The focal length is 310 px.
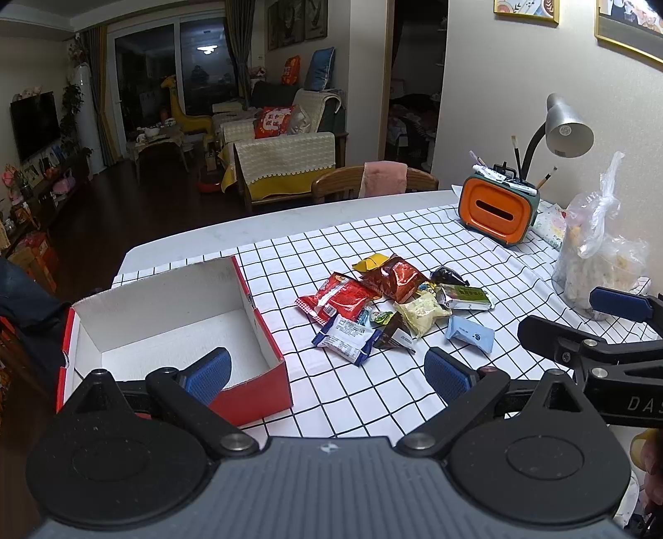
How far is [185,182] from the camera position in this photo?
279.4 centimetres

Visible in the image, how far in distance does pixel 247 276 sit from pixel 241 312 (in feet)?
0.325

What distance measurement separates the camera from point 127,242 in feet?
6.470

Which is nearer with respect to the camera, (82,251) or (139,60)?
(82,251)

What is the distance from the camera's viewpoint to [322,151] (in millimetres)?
2077

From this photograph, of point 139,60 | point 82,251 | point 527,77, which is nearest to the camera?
point 527,77

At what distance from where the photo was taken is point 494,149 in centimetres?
104.6

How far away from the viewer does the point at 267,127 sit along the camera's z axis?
242.4cm

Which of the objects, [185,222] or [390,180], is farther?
[185,222]

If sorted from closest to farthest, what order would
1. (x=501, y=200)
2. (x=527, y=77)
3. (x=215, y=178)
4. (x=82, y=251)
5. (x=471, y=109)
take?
(x=501, y=200), (x=527, y=77), (x=471, y=109), (x=82, y=251), (x=215, y=178)

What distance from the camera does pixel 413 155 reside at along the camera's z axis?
3.433 metres

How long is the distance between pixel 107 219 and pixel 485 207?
9.543ft

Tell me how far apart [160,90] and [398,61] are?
3.523m

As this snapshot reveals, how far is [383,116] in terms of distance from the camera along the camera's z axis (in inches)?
86.80

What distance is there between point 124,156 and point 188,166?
1659mm

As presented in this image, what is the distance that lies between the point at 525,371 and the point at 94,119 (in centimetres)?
512.1

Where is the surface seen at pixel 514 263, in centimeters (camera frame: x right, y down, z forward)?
(42.3, -3.0, 62.0)

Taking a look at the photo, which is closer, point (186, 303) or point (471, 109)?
point (186, 303)

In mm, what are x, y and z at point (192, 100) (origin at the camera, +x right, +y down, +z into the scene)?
(-2073, -2686, 3875)

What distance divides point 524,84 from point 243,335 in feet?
3.953

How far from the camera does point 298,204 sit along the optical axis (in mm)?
2281

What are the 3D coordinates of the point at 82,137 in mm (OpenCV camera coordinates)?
(-3437, -1944, 2978)

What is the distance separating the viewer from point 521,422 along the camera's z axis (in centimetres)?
5.9
